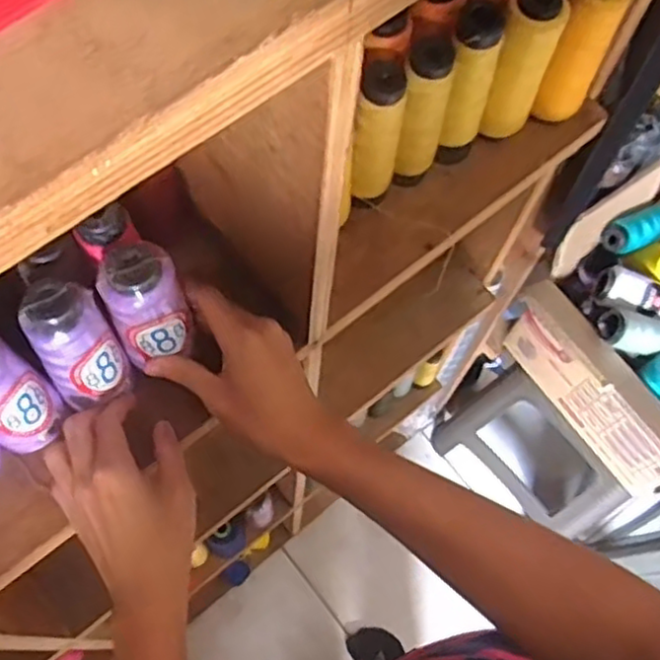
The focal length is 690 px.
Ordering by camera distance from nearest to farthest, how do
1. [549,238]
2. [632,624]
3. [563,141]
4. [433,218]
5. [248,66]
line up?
[248,66] < [632,624] < [433,218] < [563,141] < [549,238]

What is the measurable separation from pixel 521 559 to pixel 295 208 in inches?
9.24

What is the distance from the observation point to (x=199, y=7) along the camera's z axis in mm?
254

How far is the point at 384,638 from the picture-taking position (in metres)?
1.278

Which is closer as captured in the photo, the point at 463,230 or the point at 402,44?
the point at 402,44

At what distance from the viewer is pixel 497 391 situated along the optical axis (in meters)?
1.366

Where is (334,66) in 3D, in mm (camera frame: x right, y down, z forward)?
(1, -101, 288)

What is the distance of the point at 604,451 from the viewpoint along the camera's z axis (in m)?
1.000

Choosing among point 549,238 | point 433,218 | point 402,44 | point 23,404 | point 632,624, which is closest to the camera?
point 632,624

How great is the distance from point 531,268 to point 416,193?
44.2cm

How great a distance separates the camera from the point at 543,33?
520mm

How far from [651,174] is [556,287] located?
0.176 meters

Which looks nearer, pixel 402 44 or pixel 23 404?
pixel 23 404

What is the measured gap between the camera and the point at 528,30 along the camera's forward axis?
0.517 meters

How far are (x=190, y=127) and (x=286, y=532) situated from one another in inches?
45.01

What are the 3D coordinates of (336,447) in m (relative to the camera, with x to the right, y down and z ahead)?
(0.004, 0.076, 0.430)

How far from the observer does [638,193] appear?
926 millimetres

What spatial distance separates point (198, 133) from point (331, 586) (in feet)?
4.069

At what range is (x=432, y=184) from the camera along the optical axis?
1.907ft

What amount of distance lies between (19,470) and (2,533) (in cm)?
4.4

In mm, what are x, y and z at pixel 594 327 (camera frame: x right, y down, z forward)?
(327, 2, 890)

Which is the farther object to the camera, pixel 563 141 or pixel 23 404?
pixel 563 141

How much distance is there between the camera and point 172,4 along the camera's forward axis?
0.834 feet
